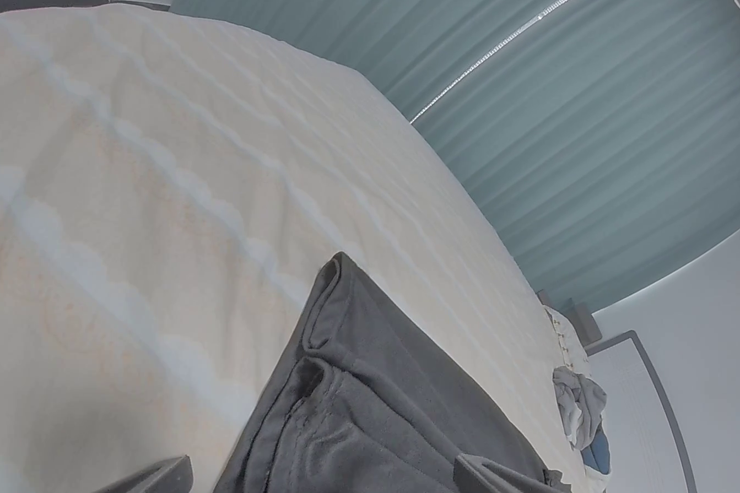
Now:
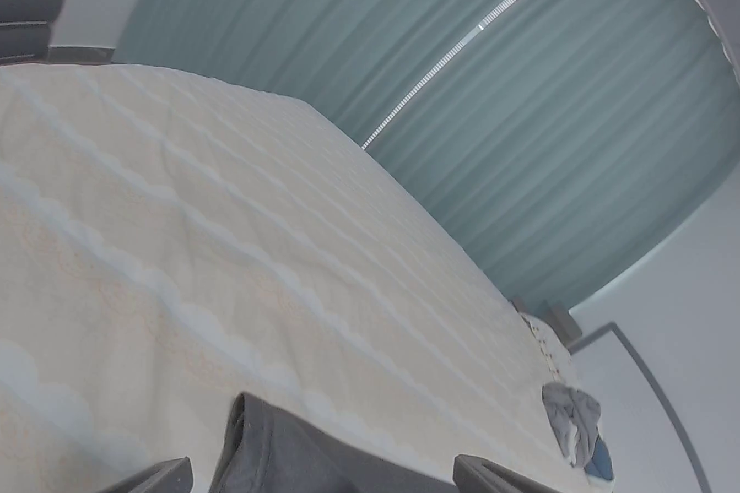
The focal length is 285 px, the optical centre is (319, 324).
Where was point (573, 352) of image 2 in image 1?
[590, 353]
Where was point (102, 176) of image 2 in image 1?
[228, 98]
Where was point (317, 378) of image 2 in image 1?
[378, 264]
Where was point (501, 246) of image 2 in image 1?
[534, 237]
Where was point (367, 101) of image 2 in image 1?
[419, 79]
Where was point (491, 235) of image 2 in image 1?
[526, 225]
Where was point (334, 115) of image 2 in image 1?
[385, 89]
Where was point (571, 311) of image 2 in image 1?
[594, 314]
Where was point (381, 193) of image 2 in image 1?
[426, 164]
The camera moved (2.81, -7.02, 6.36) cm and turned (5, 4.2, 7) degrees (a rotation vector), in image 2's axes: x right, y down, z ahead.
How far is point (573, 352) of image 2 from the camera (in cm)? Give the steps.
In image 1: (590, 353)
Lens distortion: too large to triangulate
Depth by eye ≈ 136.3 cm
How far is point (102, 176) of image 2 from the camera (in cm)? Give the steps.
In image 1: (228, 98)
Lens distortion: too large to triangulate
Depth by eye ≈ 15.1 cm
